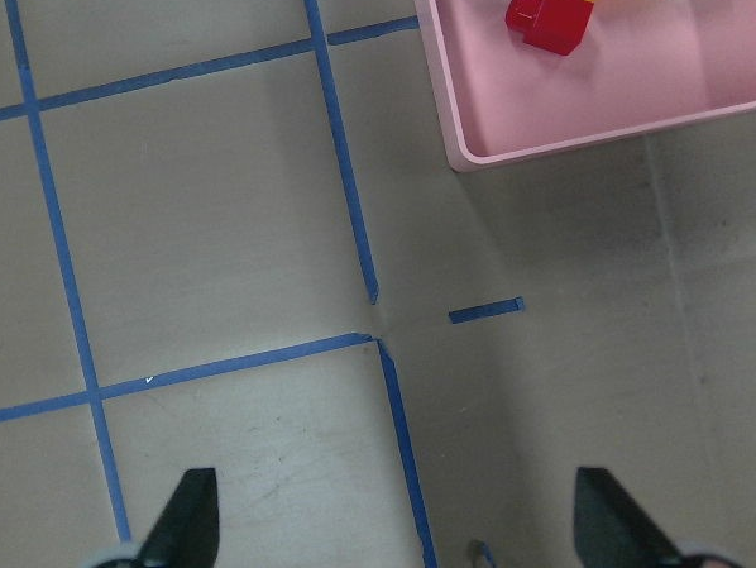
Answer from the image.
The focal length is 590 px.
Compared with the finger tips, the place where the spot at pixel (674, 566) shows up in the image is lower.
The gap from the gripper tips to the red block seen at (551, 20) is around 39.3 cm.
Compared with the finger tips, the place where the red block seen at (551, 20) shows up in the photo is higher.
